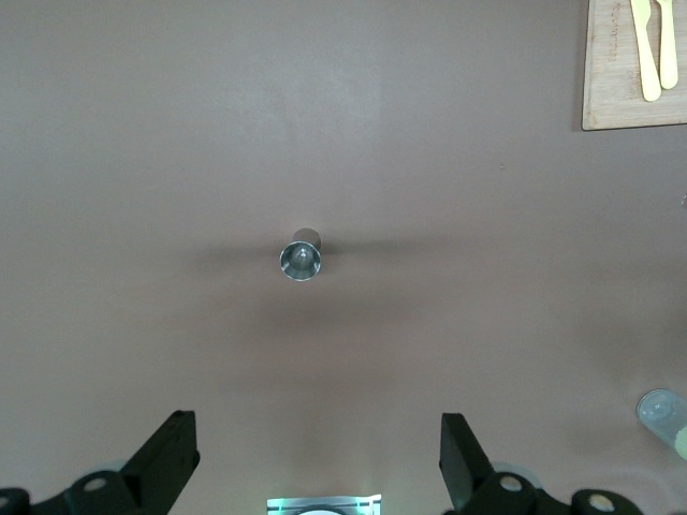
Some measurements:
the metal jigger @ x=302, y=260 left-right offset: left: 1.8 in
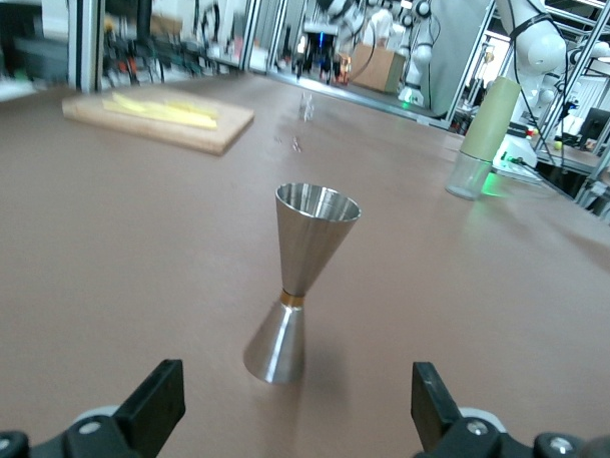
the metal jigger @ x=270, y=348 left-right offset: left: 0.9 in
